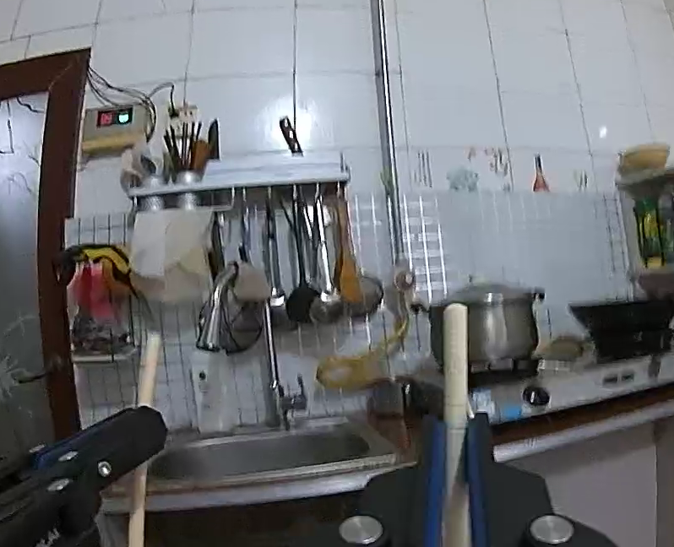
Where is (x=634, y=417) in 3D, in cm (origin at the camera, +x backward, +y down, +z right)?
(-87.0, 28.5, 57.2)

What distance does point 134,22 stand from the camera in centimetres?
142.5

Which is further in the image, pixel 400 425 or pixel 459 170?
pixel 459 170

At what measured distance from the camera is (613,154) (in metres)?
1.604

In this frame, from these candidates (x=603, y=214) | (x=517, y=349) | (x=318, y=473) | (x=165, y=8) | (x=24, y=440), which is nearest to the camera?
(x=318, y=473)

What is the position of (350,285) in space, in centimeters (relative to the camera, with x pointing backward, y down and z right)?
(-131.2, 3.0, 3.5)

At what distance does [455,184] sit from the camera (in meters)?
1.497

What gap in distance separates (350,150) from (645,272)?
3.406 feet

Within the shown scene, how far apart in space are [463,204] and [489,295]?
505 mm

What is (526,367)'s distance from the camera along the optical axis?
105.5cm

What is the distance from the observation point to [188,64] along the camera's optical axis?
1.431 meters

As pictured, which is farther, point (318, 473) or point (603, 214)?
point (603, 214)

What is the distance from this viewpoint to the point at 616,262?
1557 mm

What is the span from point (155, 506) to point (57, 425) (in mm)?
744

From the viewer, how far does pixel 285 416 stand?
122.2 cm

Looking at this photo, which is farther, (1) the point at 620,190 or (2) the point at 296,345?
(1) the point at 620,190

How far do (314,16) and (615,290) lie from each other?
1.329 m

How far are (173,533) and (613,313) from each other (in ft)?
3.616

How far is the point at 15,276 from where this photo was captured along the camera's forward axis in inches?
52.16

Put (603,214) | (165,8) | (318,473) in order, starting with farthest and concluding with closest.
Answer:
(603,214) > (165,8) > (318,473)

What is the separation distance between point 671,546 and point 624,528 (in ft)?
0.512

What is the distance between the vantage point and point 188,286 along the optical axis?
1.246m

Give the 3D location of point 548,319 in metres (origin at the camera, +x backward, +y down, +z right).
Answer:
(-1.496, 0.140, 0.643)
